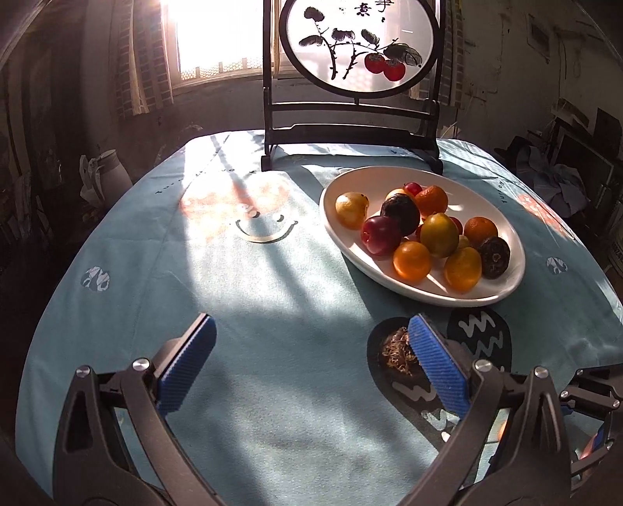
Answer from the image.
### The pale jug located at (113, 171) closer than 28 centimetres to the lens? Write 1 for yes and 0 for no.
0

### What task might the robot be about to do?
Possibly picking up an item from the table

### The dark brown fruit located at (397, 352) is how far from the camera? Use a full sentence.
The dark brown fruit located at (397, 352) sits about 14.7 centimetres away.

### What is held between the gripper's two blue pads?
Nothing is held between the pads; the gripper is open.

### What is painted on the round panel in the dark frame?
It shows a dark leafy branch with two red fruits and some written characters.

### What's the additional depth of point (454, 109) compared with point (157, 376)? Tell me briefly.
Just about 83.0 centimetres.

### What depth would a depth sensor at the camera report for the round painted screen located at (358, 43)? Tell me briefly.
32.0 centimetres from the camera.

